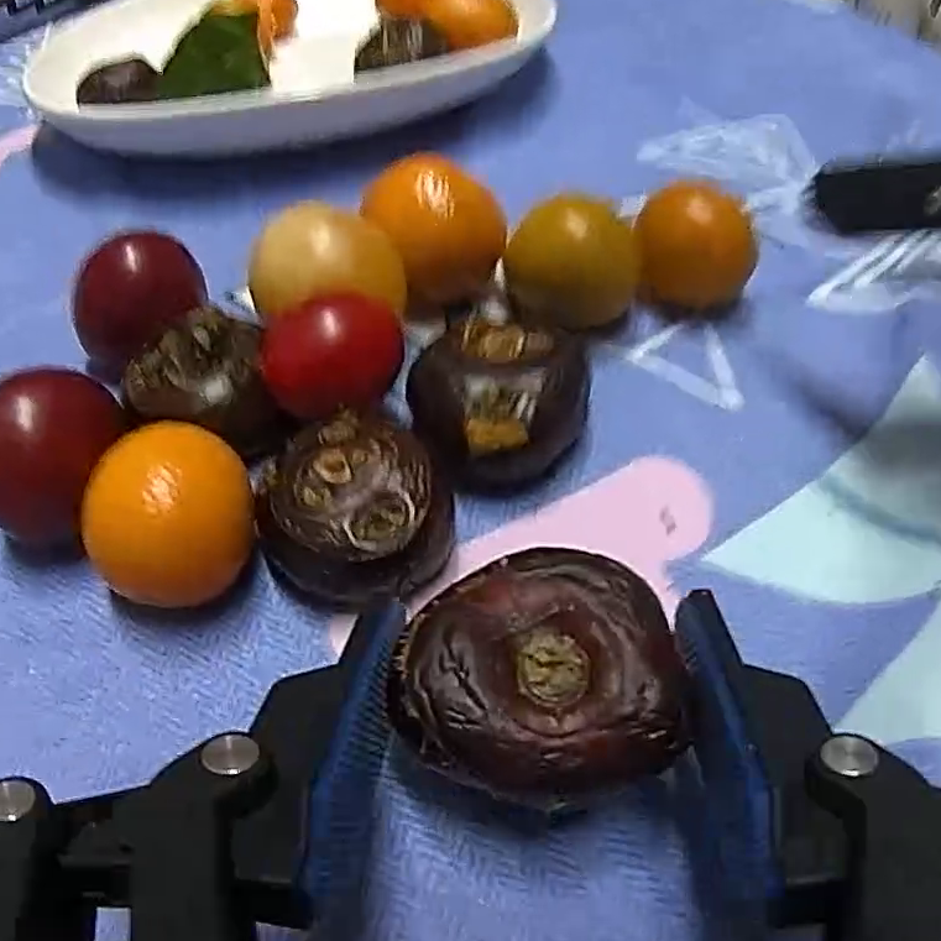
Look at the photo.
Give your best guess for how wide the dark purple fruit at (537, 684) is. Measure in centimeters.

Around 4.2 centimeters across.

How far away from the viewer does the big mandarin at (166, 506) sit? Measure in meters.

Depth: 0.126 meters.

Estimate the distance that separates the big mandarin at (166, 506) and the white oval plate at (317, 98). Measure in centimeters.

I get 16.1 centimeters.

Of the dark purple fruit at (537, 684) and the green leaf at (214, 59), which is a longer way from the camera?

the green leaf

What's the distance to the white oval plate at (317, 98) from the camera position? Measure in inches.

Looks like 9.0 inches.

